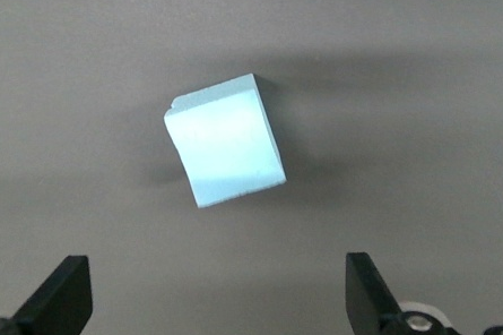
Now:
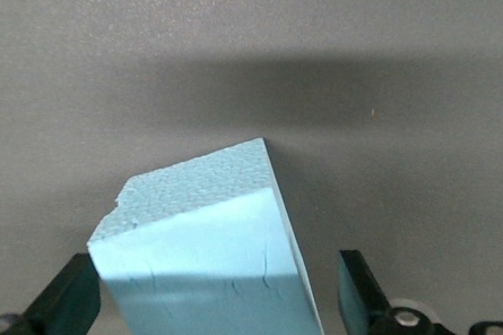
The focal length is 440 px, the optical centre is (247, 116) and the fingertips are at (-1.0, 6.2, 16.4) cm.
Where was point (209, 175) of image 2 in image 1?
[222, 89]
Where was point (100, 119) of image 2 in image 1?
[158, 63]
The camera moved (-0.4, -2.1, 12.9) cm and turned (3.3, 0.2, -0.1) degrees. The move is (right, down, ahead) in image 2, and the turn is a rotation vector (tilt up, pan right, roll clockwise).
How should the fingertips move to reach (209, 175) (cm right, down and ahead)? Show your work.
Match in image 1: (222, 89)
Lens distortion: small
Without the rotation = (222, 89) rotated by (-3.3, -0.2, 0.1) degrees = (221, 114)
Shift in y = 114 − 175 = -61 px
Pixels from centre = 114 − 116 = -2 px
Depth = (focal length × move down − pixels from centre × move ahead) / shift = (440 × (-2.1) − (-2) × 12.9) / (-61) = (-924 − (-25.8)) / (-61) = -898.2 / (-61) = 14.7 cm
Right of the camera = (x − centre x) × depth / focal length = (209 − 247) × 14.7 / 440 = -1.3 cm
Down from the camera = (y − centre y) × depth / focal length = (175 − 116) × 14.7 / 440 = 2.0 cm
Offset = (right, down, depth) − fingertips = (-1.3, 2.0, 14.7) − (-1.0, 6.2, 16.4) = (-0.3, -4.2, -1.7) cm
Between the fingers? no
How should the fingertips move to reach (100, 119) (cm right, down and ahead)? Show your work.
Match in image 1: (158, 63)
Lens distortion: small
Without the rotation = (158, 63) rotated by (-3.3, -0.2, 0.1) degrees = (157, 88)
Shift in x = 157 − 100 = 57 px
Pixels from centre = 157 − 247 = -90 px
Depth = (focal length × move right − pixels from centre × move ahead) / shift = (440 × (-0.4) − (-90) × 12.9) / 57 = (-176 − (-1161)) / 57 = 985 / 57 = 17.3 cm
Right of the camera = (x − centre x) × depth / focal length = (100 − 247) × 17.3 / 440 = -5.8 cm
Down from the camera = (y − centre y) × depth / focal length = (119 − 116) × 17.3 / 440 = 0.1 cm
Offset = (right, down, depth) − fingertips = (-5.8, 0.1, 17.3) − (-1.0, 6.2, 16.4) = (-4.8, -6.1, 0.9) cm
Between the fingers? no
